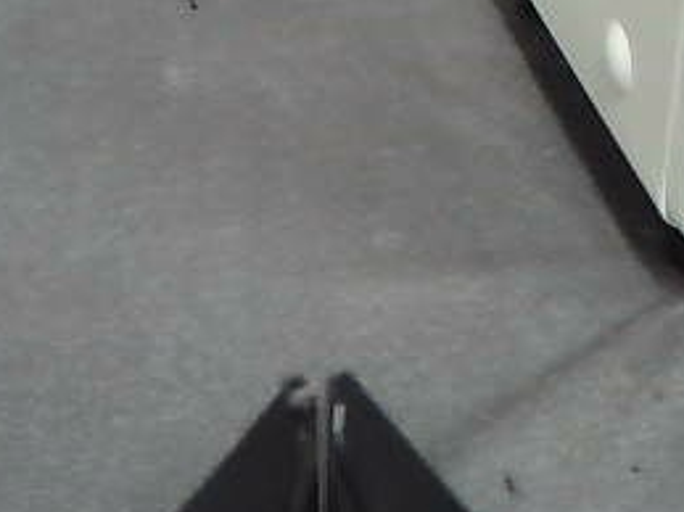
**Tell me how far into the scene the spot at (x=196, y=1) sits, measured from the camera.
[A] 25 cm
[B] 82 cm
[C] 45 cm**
C

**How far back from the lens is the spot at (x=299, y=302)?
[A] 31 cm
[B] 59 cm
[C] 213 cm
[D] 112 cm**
A

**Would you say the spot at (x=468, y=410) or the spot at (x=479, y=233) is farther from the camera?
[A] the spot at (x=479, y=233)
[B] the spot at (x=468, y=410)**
A

